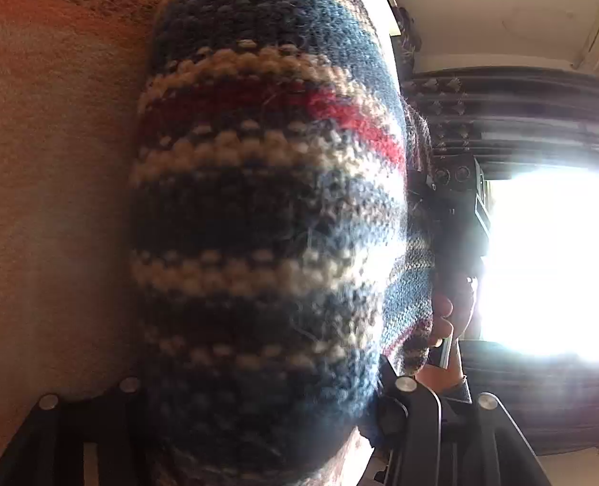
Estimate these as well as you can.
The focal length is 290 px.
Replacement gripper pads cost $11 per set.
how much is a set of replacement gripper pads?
A set of replacement gripper pads costs $11.
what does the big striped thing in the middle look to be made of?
knitted yarn, maybe wool
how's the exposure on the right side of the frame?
It's badly blown out, with a big patch of pure white.
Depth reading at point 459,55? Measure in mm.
As far as I can tell, point 459,55 is 1870 millimeters from the camera.
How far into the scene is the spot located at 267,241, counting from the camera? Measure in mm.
Measured from the camera, the spot located at 267,241 is 61 millimeters away.
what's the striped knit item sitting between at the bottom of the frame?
the black gripper jaws
